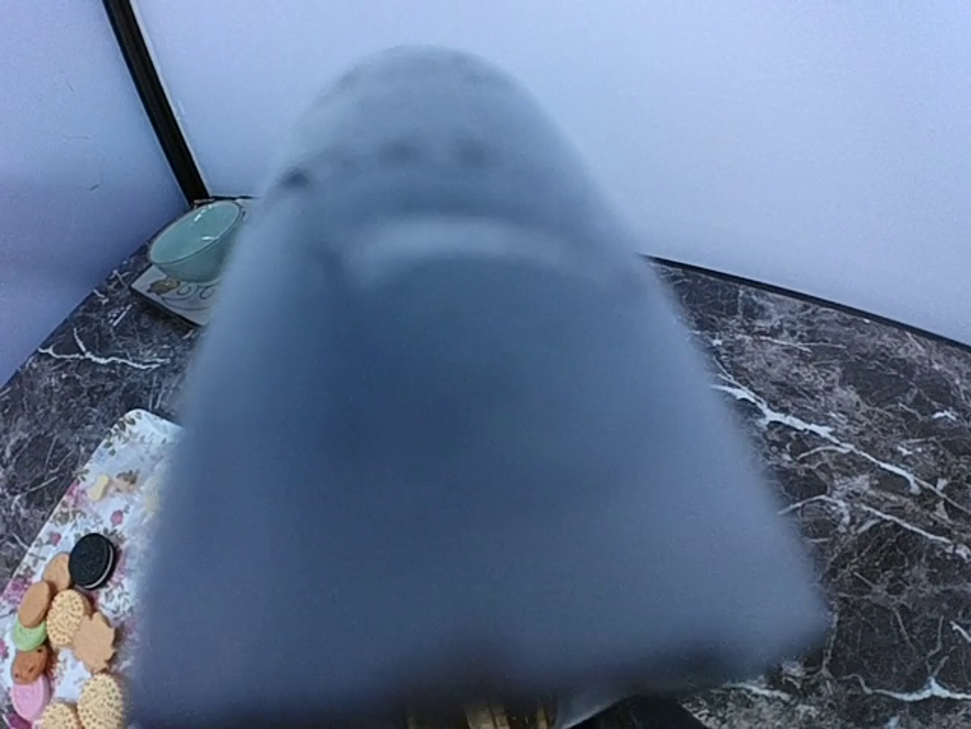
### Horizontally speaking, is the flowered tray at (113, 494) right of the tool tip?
No

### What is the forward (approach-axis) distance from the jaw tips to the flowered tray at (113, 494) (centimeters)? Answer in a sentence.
The flowered tray at (113, 494) lies ahead of the gripper tips, along the gripper axis, by 21.6 cm.

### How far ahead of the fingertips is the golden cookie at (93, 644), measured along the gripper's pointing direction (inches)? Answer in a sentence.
Along where the gripper points, the separation between its tips and the golden cookie at (93, 644) is 3.5 in.

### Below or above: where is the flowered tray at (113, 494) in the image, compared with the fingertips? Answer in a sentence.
In the image, the flowered tray at (113, 494) is above the fingertips.

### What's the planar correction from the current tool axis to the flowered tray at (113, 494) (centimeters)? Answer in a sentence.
To line the gripper up with the flowered tray at (113, 494) in its own frame, it should move 30.6 cm left and 16.7 cm down.

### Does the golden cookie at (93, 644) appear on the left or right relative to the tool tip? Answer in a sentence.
To grasp the golden cookie at (93, 644), the jaws have to slide left.

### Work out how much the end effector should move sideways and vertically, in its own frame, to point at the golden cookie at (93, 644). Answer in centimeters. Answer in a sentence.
Aligning the claw with the golden cookie at (93, 644) in the gripper's own frame takes 26.5 cm left and 20.1 cm down.

